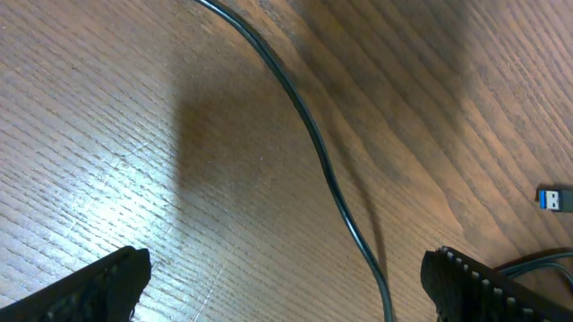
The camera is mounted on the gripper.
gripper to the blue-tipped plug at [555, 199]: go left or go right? Right
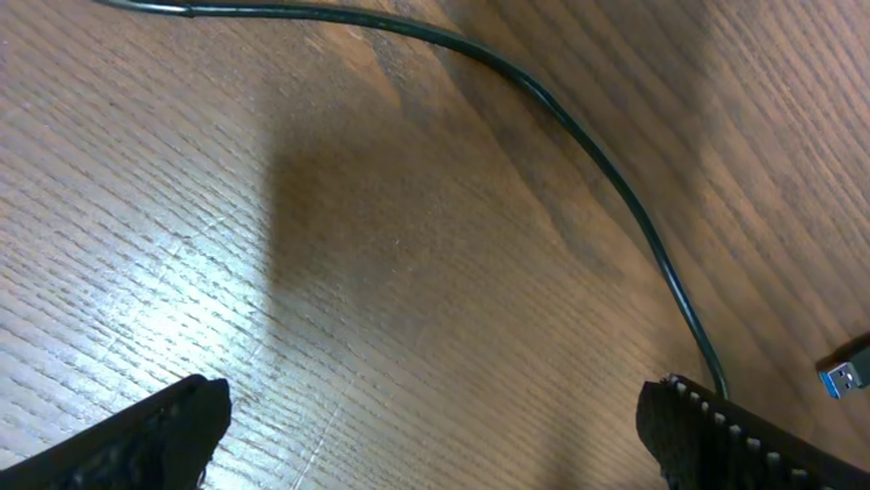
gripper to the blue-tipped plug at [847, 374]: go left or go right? Right
